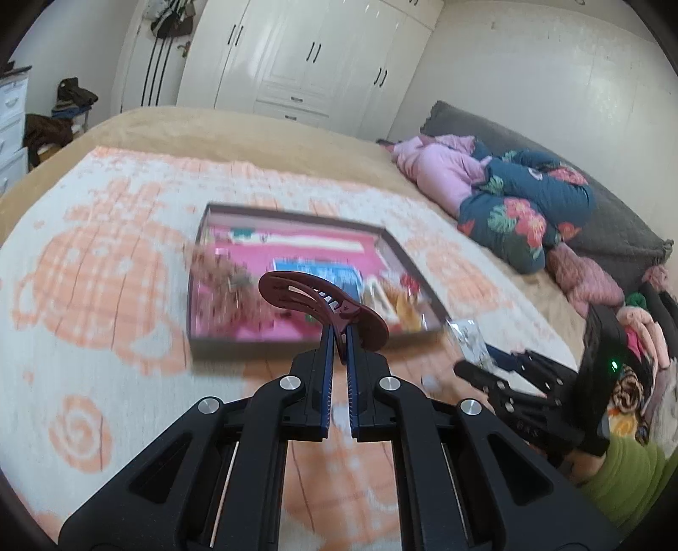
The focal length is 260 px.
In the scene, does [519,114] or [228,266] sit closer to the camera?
[228,266]

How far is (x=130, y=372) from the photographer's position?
15.2cm

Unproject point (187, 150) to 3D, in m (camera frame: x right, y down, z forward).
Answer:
(-0.400, -0.317, 0.557)

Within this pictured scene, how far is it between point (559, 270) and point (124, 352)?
1308 mm

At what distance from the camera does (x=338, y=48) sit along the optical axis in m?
1.92

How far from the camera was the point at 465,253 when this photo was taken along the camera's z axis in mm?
611

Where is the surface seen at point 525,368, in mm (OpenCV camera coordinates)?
(186, 98, 198)

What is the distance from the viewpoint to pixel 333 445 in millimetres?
176

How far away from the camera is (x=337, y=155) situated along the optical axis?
3.322ft

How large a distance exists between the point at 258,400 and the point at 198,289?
0.19 m

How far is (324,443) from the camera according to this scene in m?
0.17

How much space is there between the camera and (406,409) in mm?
64

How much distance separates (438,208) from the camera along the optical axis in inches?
35.68

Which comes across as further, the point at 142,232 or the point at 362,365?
the point at 142,232

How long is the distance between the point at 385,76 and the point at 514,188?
2408 millimetres

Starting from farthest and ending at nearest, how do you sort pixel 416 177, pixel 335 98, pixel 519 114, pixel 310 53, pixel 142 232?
pixel 335 98 → pixel 310 53 → pixel 519 114 → pixel 416 177 → pixel 142 232

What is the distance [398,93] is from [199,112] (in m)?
2.31
